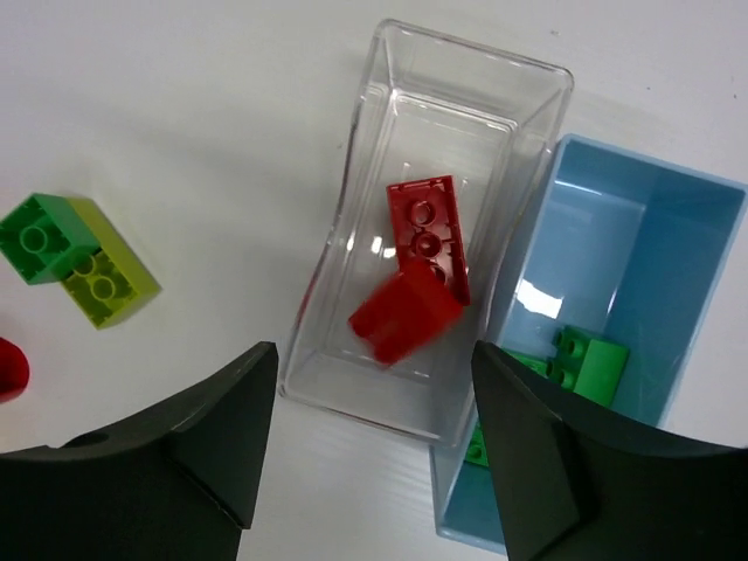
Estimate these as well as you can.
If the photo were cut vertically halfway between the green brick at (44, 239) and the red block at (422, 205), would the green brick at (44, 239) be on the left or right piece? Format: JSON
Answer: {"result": "left"}
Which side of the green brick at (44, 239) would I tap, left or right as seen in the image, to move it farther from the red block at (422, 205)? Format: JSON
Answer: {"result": "right"}
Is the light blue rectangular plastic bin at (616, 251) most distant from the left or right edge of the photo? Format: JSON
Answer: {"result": "left"}
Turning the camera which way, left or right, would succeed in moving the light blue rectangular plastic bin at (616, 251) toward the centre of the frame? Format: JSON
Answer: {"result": "right"}
